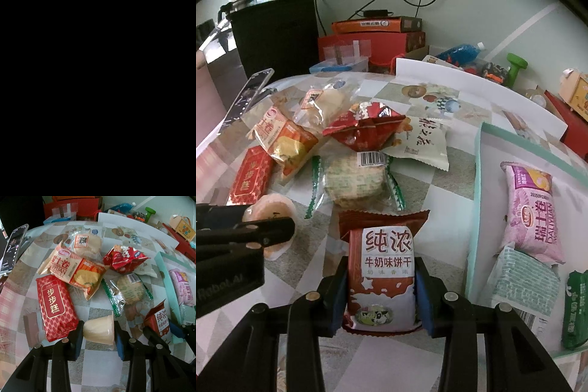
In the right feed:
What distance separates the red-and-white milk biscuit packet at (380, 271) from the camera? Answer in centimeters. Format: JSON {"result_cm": 10}
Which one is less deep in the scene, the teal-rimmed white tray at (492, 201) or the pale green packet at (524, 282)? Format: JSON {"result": "pale green packet"}
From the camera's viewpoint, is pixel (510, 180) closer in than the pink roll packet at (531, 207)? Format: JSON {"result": false}
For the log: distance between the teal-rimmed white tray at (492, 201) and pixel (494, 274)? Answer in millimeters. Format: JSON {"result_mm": 75}
